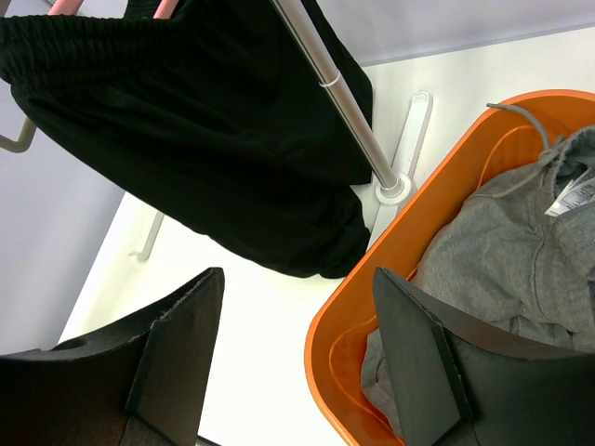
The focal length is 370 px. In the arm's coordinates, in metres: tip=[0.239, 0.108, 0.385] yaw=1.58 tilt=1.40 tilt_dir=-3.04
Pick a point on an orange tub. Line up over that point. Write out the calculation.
Orange tub: pixel (500, 143)
Going straight down, the gripper lands at: (436, 374)
Gap right in the picture ≈ 0.126 m
Gap up in the picture ≈ 0.221 m
Picture right, in the arm's axes = (cos(yaw), sin(yaw)) = (cos(1.58), sin(1.58)) = (-0.009, 1.000)
Picture up, in the arm's axes = (-sin(yaw), cos(yaw)) = (-1.000, -0.009)
Move = gap right · picture right + gap up · picture up = 0.126 · (-0.009, 1.000) + 0.221 · (-1.000, -0.009) = (-0.222, 0.124) m
New position = tip + move = (0.239, 0.108) + (-0.222, 0.124) = (0.017, 0.232) m
Distance to move = √((-0.222)² + 0.124²) = 0.254 m
Lined up before the move (within 0.02 m)? 0.254 ≥ 0.02, so no
